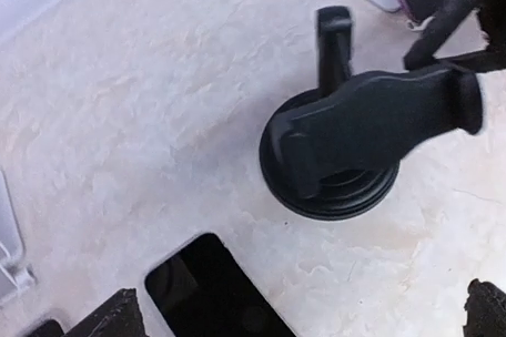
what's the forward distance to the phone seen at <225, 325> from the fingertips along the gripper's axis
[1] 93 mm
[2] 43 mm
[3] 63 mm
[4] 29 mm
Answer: 1
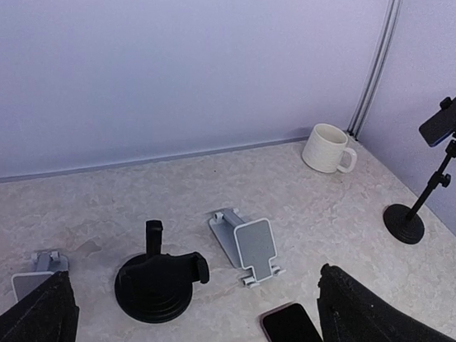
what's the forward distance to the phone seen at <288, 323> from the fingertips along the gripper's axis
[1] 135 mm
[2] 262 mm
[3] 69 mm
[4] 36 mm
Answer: 1
